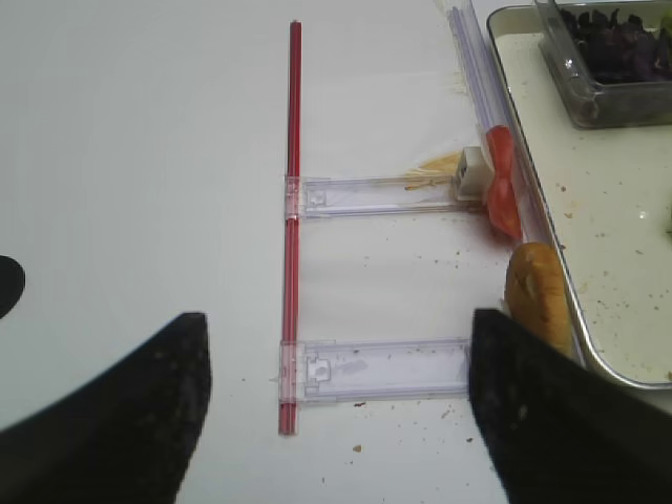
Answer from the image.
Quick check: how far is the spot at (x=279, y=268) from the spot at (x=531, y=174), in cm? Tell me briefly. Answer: About 20.3 centimetres apart.
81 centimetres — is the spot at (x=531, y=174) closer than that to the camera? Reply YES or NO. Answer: YES.
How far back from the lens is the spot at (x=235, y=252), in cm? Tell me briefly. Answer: Maybe 38.5 centimetres.
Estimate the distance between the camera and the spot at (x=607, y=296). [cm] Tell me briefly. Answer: Roughly 35.3 centimetres from the viewpoint.
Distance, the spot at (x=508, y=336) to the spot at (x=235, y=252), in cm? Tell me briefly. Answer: About 30.5 centimetres, straight-line.
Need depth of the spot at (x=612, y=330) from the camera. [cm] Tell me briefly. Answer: About 34.0 centimetres.
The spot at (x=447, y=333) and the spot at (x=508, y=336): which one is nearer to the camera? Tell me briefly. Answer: Should be the spot at (x=508, y=336).
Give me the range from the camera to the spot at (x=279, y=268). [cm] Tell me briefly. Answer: Roughly 37.6 centimetres.
